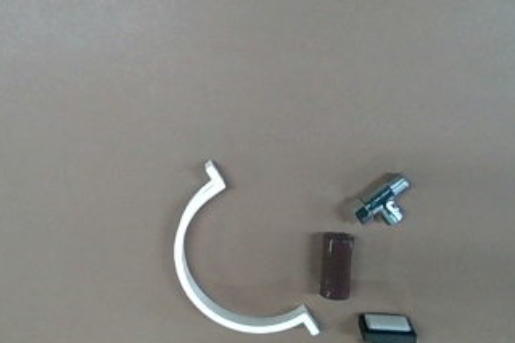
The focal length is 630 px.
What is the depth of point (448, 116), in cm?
59.7
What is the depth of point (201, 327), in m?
0.65
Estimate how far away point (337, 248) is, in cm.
59.9
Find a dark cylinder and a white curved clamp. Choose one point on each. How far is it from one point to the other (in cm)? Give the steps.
Dark cylinder: at (338, 243), depth ≈ 59.8 cm
White curved clamp: at (300, 316), depth ≈ 61.8 cm
Gap in the image plane ≈ 8.2 cm
Depth gap = 61.8 − 59.8 = 2.0 cm
Distance = √(gap in the image plane² + depth gap²) = √(8.2² + 2.0²) = 8.4 cm
